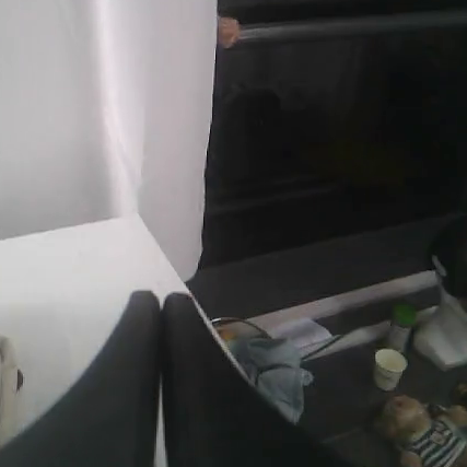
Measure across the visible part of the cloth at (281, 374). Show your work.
Real size ≈ 20.0 cm
Edge pixels: (252, 337), (303, 402)
Apparent size = √((303 - 252)² + (402 - 337)²) = 83 px
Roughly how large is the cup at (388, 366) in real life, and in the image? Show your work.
Real size ≈ 9.8 cm
Edge pixels: (378, 386), (396, 351)
Apparent size = √((396 - 378)² + (386 - 351)²) = 39 px
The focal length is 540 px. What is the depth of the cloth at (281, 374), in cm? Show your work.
Depth = focal length · real size / apparent size = 540 · 20.0 / 83 = 130.1 cm
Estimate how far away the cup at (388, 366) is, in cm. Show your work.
Depth = focal length · real size / apparent size = 540 · 9.8 / 39 = 135.7 cm
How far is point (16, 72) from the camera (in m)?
0.713
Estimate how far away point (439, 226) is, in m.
2.033
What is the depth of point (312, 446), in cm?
6.5
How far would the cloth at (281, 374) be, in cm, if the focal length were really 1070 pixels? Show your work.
Depth = focal length · real size / apparent size = 1070 · 20.0 / 83 = 257.8 cm
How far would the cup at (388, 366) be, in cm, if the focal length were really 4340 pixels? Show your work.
Depth = focal length · real size / apparent size = 4340 · 9.8 / 39 = 1090.6 cm
